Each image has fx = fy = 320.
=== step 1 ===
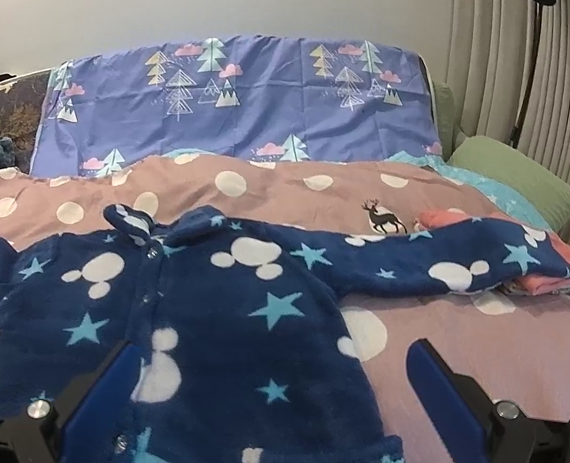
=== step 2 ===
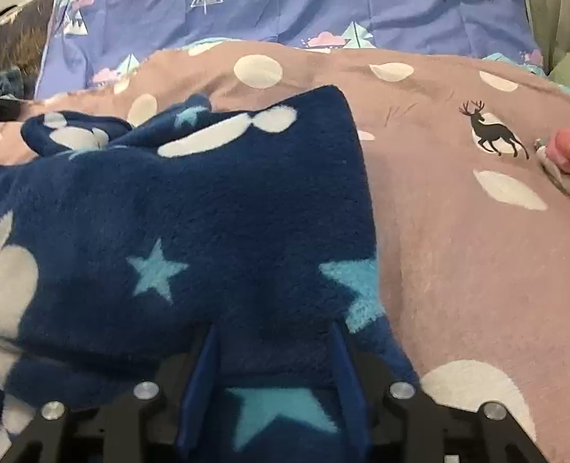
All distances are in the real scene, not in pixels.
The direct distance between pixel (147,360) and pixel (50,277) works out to 5.8 cm.
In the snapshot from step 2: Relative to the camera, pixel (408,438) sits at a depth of 5.7 cm.
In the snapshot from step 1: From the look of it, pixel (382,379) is 25.1 cm from the camera.
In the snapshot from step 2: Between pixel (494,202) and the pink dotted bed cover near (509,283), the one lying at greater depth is pixel (494,202).
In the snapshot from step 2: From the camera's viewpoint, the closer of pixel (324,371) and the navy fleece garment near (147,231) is pixel (324,371).
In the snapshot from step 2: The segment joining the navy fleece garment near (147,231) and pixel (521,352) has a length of 16.2 cm.
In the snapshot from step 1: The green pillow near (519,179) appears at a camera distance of 80.4 cm.
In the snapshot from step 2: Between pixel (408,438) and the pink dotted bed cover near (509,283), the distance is 10.5 cm.
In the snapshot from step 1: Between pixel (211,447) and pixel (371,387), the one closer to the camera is pixel (211,447).
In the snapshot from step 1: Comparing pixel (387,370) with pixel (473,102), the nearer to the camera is pixel (387,370).
